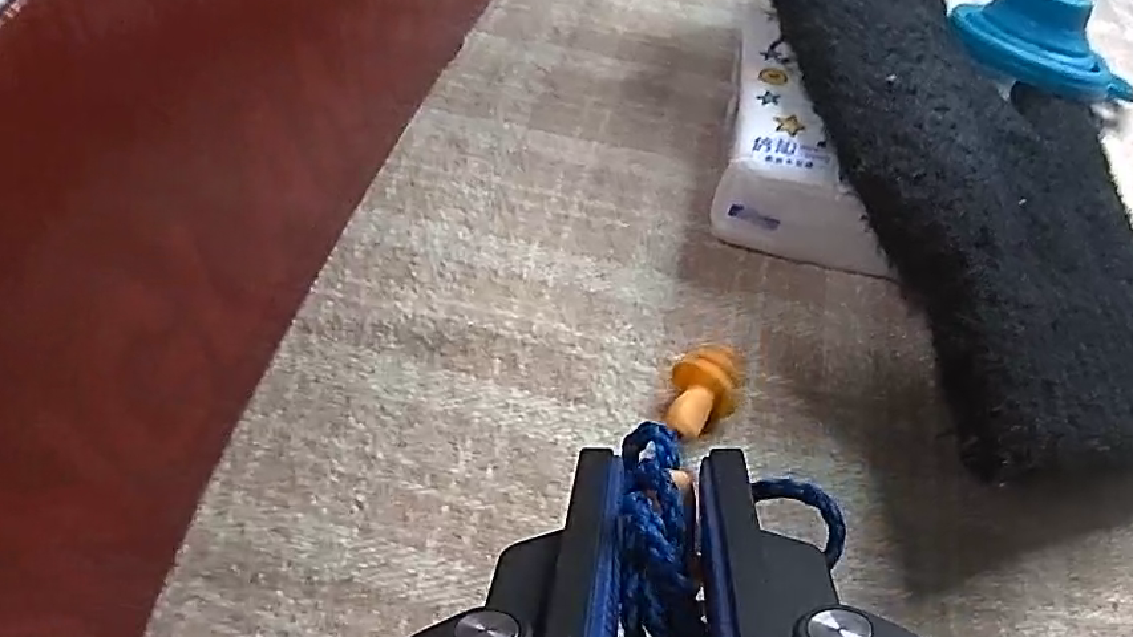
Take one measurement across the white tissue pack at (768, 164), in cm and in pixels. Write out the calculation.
Actual size ~ 2.7 cm
Edges: (717, 188), (825, 138)
Size in the image = sqrt((825 - 717)**2 + (188 - 138)**2) = 119 px
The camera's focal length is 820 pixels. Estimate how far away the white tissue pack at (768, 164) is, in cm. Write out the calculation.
Distance from the camera = focal length * actual size / size in the image = 820 * 2.7 / 119 = 18.6 cm
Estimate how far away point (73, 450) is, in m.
0.095
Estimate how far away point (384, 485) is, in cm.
14.5
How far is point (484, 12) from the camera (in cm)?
24.5
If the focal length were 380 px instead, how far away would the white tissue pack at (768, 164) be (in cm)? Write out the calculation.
Distance from the camera = focal length * actual size / size in the image = 380 * 2.7 / 119 = 8.6 cm
